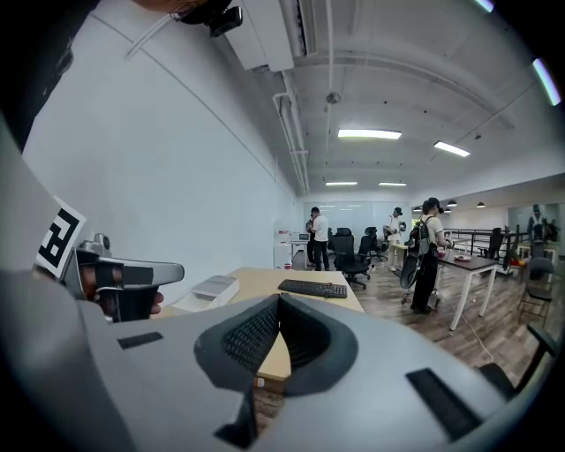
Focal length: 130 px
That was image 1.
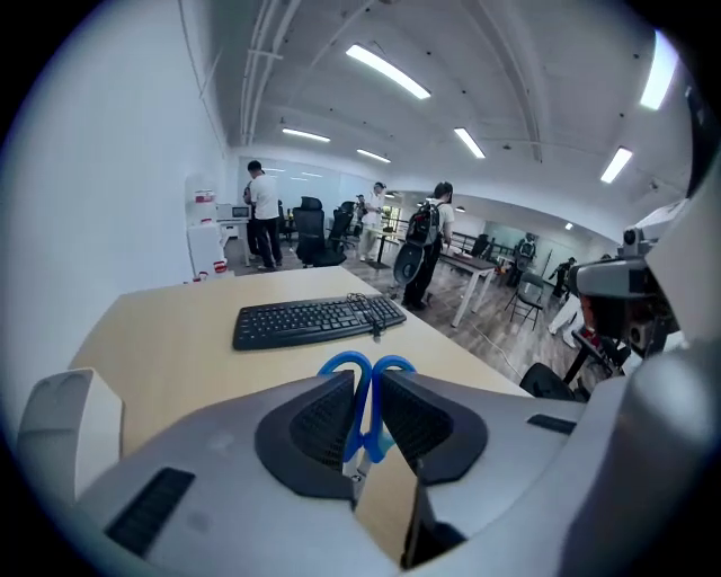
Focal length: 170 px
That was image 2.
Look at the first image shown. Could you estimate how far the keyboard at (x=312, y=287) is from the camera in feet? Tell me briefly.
Approximately 2.7ft.
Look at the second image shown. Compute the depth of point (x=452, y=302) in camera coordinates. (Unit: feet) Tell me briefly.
Approximately 8.2ft.
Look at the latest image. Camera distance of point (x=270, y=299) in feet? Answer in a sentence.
The depth is 1.6ft.
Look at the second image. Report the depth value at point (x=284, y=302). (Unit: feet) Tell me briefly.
Estimated at 1.5ft.
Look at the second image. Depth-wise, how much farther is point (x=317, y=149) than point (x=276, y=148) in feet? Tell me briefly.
Around 2.0ft, I think.
